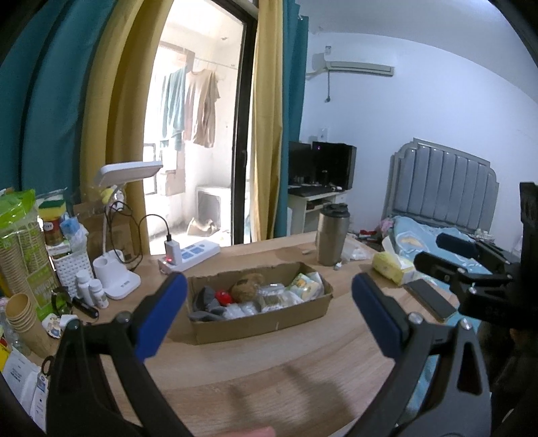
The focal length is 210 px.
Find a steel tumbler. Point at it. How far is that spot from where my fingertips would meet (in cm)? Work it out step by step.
Where the fingertips would meet: at (267, 270), depth: about 13.1 cm
Steel tumbler: at (331, 235), depth: about 53.3 cm
Ahead = object depth - fingertip depth = 53.3 - 13.1 = 40.2 cm
Right of the fingertips: about 17.1 cm
Down from the fingertips: about 1.4 cm
Straight-line distance = sqrt(ahead^2 + right^2 + down^2) = sqrt(40.2^2 + 17.1^2 + 1.4^2) = 43.7 cm
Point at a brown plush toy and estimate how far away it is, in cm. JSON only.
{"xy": [247, 285], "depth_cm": 37.1}
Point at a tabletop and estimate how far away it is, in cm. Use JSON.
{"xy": [269, 370], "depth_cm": 25.8}
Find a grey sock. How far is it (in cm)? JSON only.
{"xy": [207, 302], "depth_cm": 34.6}
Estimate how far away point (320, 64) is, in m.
1.896
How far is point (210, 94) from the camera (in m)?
1.545
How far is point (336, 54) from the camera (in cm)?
171.8
